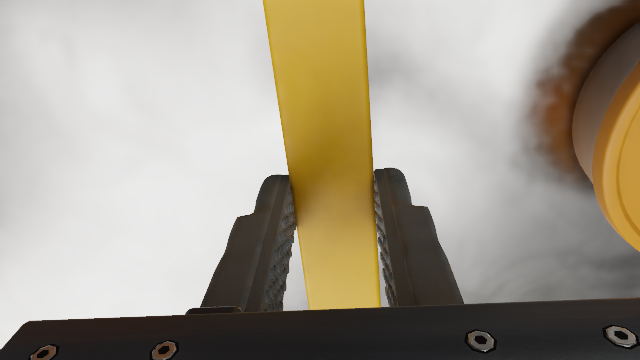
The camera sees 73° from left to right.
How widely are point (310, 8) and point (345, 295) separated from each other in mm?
109

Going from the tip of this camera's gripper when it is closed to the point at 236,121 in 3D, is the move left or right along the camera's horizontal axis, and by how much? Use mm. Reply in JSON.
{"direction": "left", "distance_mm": 49}

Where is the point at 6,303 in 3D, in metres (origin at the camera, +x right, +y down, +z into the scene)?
(-0.209, 0.082, 0.289)

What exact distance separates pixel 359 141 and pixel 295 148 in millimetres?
22

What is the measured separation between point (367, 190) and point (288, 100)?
4.2 cm

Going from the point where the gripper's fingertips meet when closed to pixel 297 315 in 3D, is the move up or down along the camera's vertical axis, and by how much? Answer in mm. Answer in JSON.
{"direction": "down", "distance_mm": 18}

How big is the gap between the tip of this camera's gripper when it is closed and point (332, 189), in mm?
10

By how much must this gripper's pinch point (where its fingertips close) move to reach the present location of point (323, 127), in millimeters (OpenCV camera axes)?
(-4, -23, -20)

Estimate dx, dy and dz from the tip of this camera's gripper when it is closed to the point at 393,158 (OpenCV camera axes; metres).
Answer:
(0.034, -0.017, 0.068)

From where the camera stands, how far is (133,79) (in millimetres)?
218

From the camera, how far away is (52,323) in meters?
0.08

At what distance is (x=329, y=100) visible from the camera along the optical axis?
0.14 meters

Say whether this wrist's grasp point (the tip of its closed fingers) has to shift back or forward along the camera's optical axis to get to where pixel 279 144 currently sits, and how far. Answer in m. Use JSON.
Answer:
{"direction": "forward", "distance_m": 0.067}

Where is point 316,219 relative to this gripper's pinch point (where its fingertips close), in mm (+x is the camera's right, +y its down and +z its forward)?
(-7, 9, -4)

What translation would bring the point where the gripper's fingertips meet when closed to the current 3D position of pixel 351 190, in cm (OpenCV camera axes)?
(0.6, -0.2, -1.0)

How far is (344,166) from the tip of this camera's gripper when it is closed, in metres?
0.02

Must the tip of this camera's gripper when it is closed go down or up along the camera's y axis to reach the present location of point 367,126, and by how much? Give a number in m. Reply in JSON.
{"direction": "up", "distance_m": 0.023}

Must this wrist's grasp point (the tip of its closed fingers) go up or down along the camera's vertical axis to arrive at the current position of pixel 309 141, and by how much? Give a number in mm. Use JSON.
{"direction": "up", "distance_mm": 18}

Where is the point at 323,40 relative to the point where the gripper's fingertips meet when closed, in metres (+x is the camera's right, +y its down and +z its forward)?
(-0.004, -0.048, -0.032)

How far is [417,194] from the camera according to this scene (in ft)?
0.79
